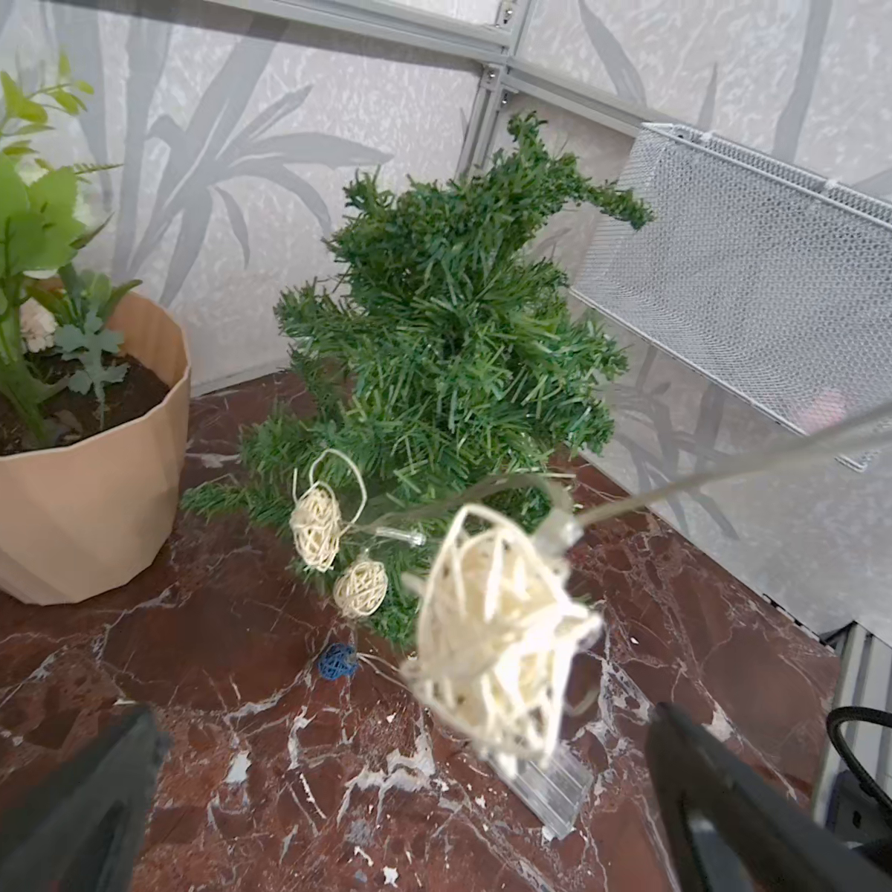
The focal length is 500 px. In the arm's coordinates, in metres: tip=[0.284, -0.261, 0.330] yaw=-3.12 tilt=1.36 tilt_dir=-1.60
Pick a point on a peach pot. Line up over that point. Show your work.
Peach pot: pixel (63, 494)
Where the gripper would land: below the image
Gap right in the image ~ -0.178 m
Gap up in the image ~ 0.180 m
Image right, in the arm's axes = (cos(yaw), sin(yaw)) = (cos(-3.12), sin(-3.12)) = (-1.000, -0.022)
Image up, in the arm's axes = (-sin(yaw), cos(yaw)) = (0.022, -1.000)
Move = gap right * image right + gap up * image up = -0.178 * (-1.000, -0.022) + 0.180 * (0.022, -1.000) = (0.182, -0.176) m
Target = tip + move = (0.284, -0.261) + (0.182, -0.176) = (0.466, -0.437) m
Length of the move = sqrt(0.182**2 + (-0.176)**2) = 0.253 m
Lined up before moving (within 0.02 m)? 0.253 >= 0.02, so no
